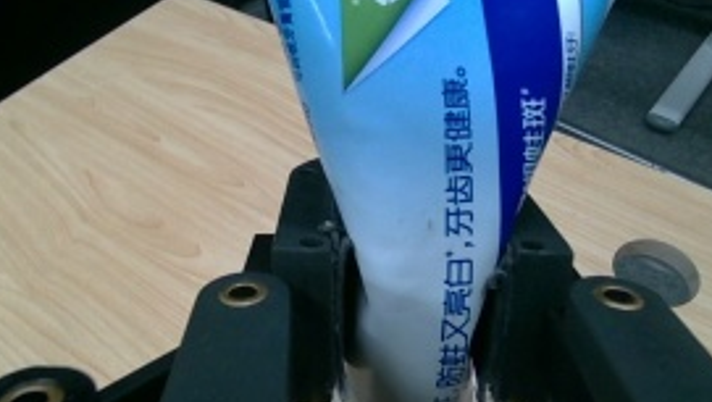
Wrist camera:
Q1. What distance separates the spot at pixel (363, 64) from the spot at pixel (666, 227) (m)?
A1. 0.370 meters

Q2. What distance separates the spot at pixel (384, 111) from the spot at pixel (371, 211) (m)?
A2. 0.013 meters

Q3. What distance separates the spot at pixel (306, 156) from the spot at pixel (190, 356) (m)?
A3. 0.390 meters

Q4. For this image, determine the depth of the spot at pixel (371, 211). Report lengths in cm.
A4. 7.2 centimeters

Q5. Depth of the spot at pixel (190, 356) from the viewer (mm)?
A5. 61 millimeters

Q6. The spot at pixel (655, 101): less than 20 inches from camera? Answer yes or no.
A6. no

